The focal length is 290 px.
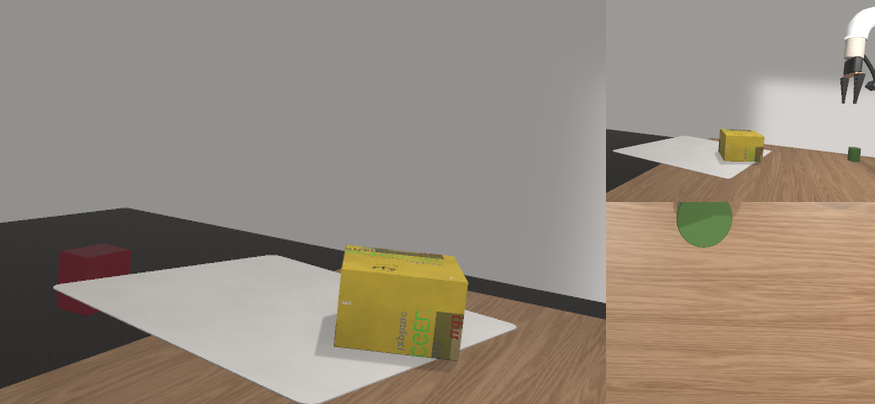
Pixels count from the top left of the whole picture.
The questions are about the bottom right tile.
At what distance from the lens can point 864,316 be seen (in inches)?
12.22

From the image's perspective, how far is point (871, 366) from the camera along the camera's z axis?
0.345 metres

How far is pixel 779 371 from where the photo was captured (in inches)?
12.81

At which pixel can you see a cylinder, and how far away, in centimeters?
[703, 215], 19.3 centimeters

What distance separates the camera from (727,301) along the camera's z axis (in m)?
0.273

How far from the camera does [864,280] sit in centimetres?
29.1

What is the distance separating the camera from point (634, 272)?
242mm

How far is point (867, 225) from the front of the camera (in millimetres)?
266

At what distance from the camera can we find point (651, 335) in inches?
10.77
